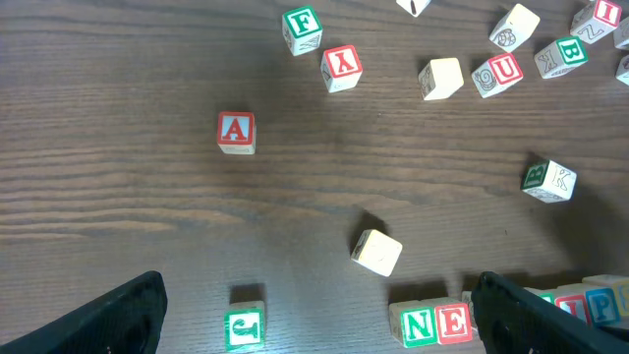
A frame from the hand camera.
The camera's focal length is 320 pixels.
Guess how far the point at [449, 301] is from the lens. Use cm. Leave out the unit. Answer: 28.1
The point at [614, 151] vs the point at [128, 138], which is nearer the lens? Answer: point at [128, 138]
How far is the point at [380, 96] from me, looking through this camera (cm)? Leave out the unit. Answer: 33.2
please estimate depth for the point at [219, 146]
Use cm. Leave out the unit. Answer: 30.4
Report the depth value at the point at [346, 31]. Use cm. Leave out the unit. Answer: 34.3
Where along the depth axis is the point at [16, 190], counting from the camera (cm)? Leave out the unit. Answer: 27.6
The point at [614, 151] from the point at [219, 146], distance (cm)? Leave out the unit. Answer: 42.6
